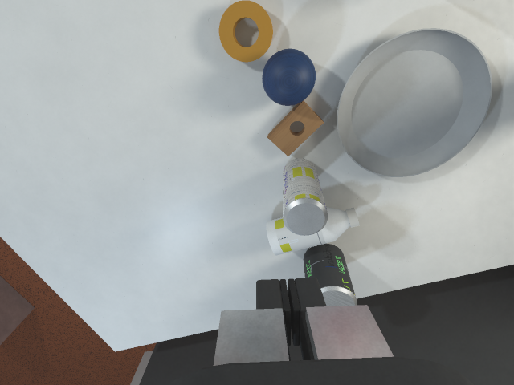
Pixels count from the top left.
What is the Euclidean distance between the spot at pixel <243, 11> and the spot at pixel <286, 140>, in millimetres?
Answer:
around 169 mm
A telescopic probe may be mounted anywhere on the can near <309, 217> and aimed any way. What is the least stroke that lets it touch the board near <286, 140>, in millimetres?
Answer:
around 12 mm
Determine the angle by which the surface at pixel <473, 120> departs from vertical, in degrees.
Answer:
around 46°
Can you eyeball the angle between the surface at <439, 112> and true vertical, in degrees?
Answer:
around 90°
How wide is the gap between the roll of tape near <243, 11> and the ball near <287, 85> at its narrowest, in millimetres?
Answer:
around 11 mm
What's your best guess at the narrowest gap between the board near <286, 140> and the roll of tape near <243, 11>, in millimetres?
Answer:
around 78 mm
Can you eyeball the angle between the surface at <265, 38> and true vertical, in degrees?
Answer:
around 90°
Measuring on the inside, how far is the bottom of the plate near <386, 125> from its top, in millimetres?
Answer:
around 19 mm
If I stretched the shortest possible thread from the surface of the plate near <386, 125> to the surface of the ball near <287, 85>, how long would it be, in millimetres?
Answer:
around 41 mm
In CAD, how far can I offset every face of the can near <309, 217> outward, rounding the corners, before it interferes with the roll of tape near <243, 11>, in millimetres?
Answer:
around 151 mm
